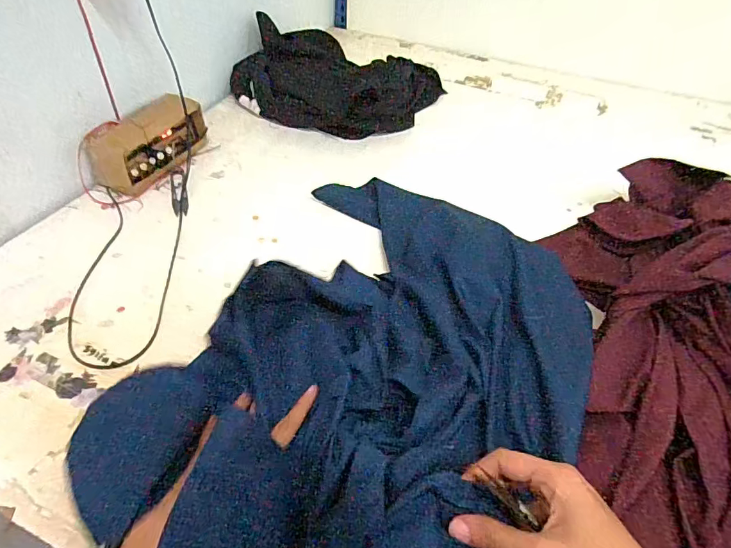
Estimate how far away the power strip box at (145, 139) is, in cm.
71.8
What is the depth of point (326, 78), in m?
0.858
